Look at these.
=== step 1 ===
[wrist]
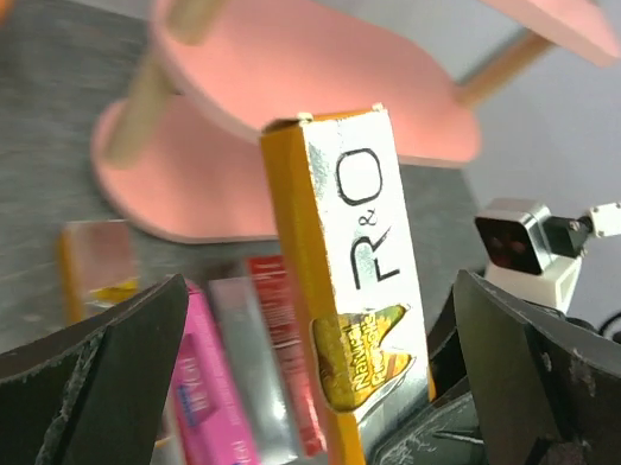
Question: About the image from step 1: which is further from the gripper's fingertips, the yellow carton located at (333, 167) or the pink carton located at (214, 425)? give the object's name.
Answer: the pink carton

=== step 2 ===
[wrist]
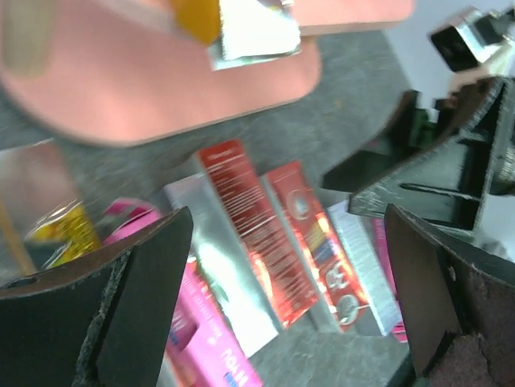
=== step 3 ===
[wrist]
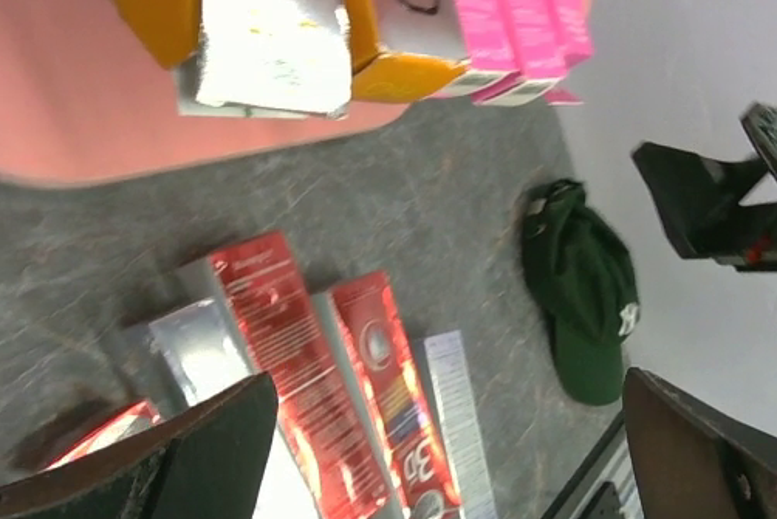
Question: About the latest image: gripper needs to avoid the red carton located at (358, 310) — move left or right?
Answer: right

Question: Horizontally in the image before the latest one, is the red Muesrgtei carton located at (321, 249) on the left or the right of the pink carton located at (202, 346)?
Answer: right

